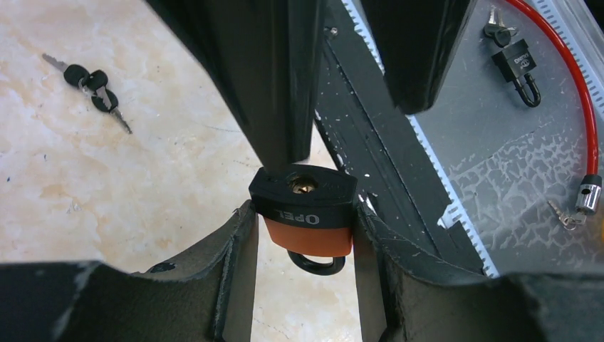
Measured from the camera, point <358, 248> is 12.6 cm away.
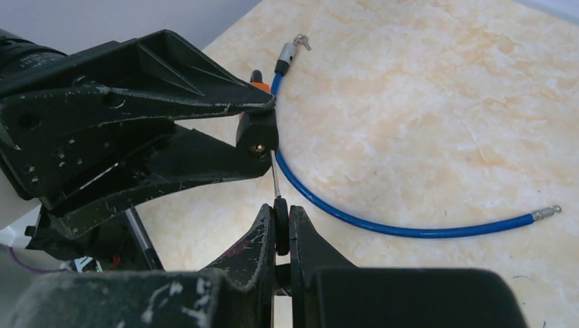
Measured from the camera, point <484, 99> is 45.1 cm away.
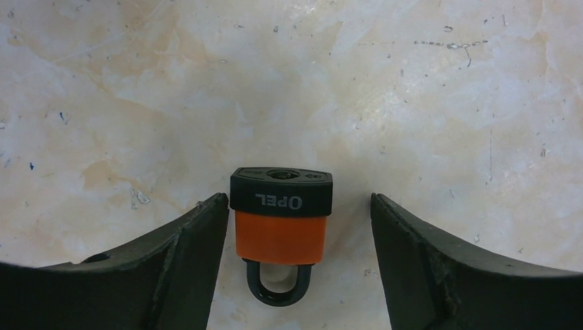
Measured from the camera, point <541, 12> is 12.9 cm away.
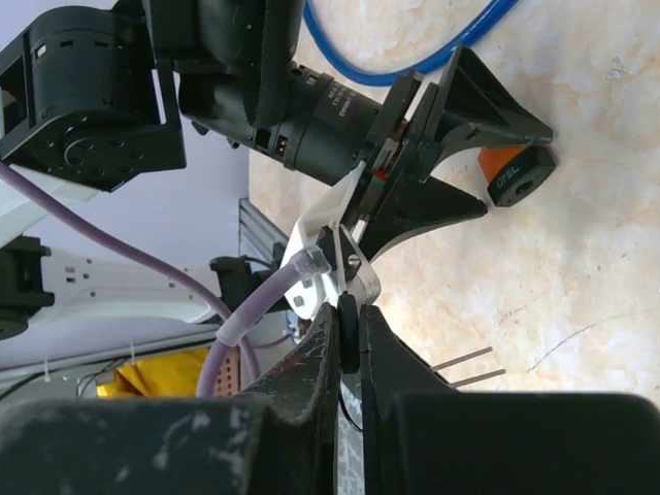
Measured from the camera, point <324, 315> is 12.8 cm away.
